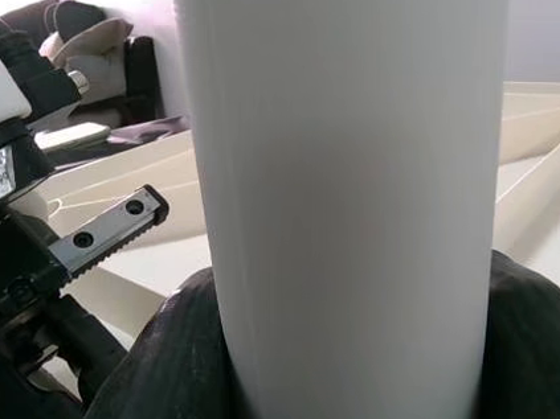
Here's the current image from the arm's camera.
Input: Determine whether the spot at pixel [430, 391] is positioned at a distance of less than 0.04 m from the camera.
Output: No
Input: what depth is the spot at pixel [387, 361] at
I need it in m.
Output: 0.060
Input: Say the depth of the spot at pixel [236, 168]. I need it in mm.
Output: 60
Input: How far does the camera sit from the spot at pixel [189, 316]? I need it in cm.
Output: 6.6
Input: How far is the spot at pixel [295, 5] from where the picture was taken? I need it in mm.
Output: 55
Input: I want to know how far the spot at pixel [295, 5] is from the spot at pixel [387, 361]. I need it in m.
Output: 0.040
